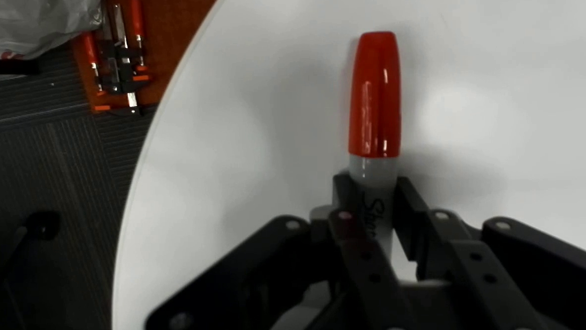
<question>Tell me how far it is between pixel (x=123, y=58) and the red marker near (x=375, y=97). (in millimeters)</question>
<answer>~865 millimeters</answer>
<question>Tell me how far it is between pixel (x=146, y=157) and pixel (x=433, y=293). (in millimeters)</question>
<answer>~135 millimeters</answer>
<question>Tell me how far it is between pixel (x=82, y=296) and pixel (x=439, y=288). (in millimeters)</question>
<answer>~1166 millimeters</answer>
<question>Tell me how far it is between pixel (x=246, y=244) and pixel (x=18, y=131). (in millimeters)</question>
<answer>~1057 millimeters</answer>
